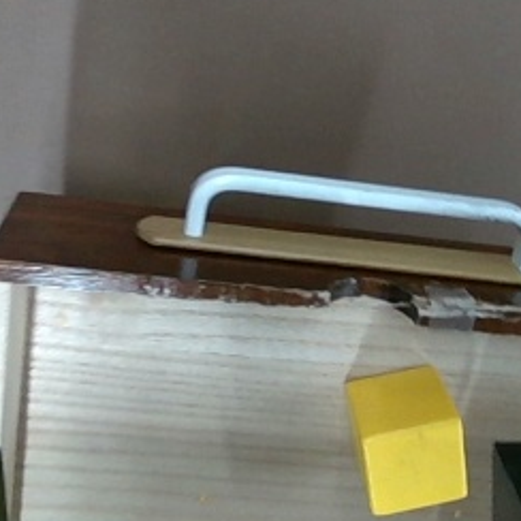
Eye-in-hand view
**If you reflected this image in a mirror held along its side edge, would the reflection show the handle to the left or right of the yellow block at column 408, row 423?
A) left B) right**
B

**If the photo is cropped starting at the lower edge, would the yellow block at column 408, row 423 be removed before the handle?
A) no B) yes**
B

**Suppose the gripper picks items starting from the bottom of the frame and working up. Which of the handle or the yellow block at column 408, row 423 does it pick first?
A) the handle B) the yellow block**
B

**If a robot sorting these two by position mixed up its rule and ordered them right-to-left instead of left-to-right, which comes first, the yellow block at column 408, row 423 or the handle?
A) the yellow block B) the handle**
A

